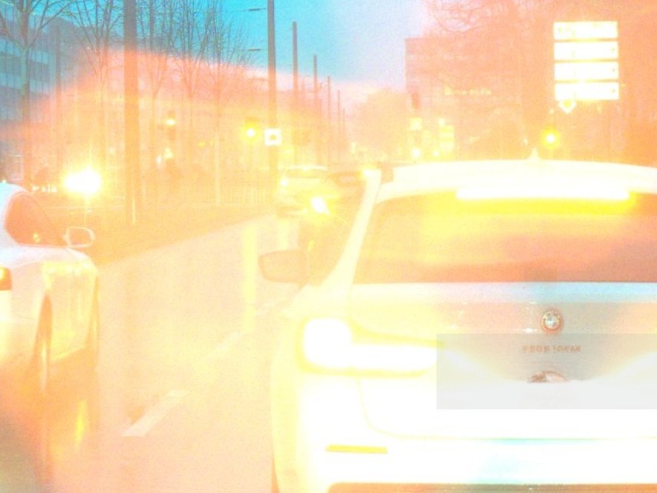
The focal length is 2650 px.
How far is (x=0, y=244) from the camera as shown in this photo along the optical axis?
15.2m

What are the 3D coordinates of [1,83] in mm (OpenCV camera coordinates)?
(-1829, -903, 14869)

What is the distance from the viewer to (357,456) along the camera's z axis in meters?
8.17

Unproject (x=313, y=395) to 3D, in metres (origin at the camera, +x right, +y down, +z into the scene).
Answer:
(-0.05, 0.46, 8.32)

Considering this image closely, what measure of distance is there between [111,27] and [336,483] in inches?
1740

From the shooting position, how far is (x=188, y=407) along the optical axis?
8237 millimetres

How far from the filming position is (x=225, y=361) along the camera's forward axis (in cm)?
829

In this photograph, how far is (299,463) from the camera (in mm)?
8326

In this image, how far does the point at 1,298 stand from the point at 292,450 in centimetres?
668

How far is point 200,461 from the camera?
26.8 feet

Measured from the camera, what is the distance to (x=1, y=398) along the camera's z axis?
48.5 ft

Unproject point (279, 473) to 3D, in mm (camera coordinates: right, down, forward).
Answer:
(-149, 697, 8223)

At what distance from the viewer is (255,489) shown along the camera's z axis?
8123 millimetres

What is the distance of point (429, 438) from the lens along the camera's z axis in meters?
8.16

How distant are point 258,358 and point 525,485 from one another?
91 cm
